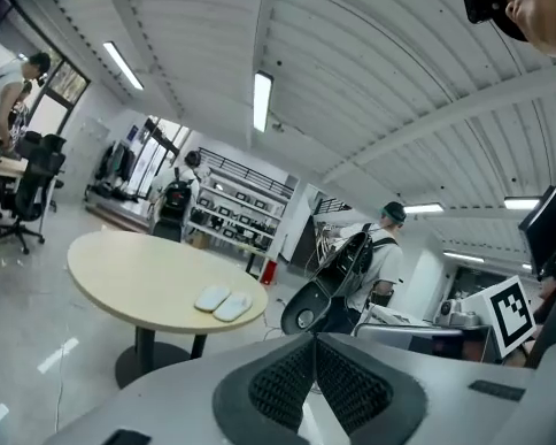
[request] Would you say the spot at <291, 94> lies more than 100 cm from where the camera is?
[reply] Yes.
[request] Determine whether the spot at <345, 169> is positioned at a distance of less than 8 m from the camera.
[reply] Yes.
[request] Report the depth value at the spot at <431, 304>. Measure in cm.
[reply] Approx. 396.8 cm.
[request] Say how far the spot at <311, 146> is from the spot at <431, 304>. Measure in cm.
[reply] Approx. 614.4 cm.
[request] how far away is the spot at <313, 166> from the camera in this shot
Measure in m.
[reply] Approx. 4.408 m.
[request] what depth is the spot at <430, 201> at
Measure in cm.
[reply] Approx. 282.4 cm.
